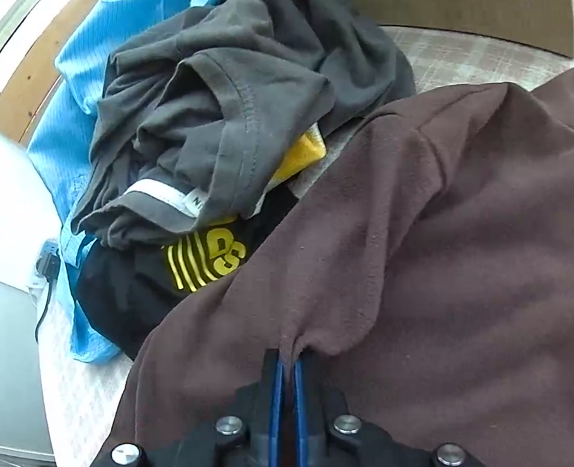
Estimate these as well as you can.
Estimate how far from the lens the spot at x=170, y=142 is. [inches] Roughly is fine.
7 in
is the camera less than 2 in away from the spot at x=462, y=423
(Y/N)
N
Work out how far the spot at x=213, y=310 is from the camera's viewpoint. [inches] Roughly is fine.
6 in
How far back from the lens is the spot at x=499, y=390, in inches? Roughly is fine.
5 in
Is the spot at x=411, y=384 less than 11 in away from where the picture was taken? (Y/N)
Y
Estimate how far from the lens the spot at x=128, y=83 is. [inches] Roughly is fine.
7 in
